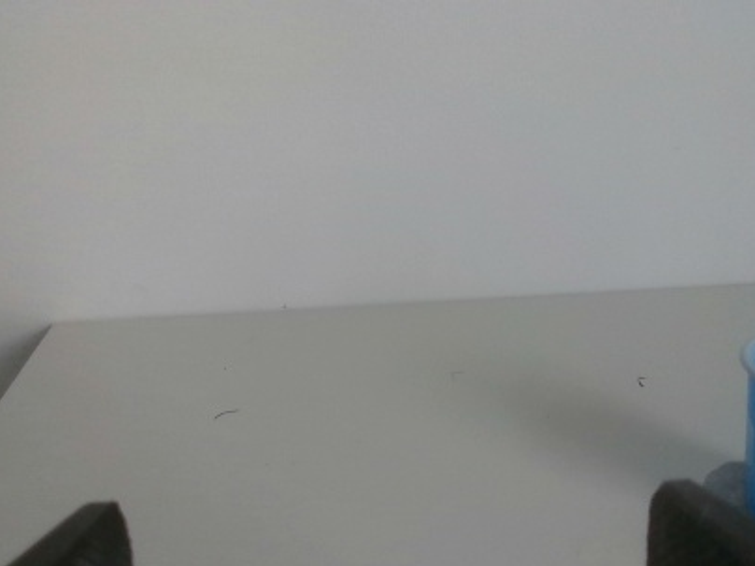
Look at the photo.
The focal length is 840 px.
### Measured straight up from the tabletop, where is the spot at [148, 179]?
10.7 centimeters

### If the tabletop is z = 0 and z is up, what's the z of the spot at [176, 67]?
18.2 centimeters

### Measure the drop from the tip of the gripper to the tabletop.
17.4 centimeters

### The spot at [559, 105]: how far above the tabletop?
14.6 centimeters

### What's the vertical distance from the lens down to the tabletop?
25.0 centimeters

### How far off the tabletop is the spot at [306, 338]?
0.0 centimeters

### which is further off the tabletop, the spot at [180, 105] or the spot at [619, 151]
the spot at [180, 105]

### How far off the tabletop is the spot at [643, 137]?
12.0 centimeters

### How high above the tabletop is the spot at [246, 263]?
4.1 centimeters

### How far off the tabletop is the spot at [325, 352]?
0.0 centimeters

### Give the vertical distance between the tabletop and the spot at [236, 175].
10.8 centimeters

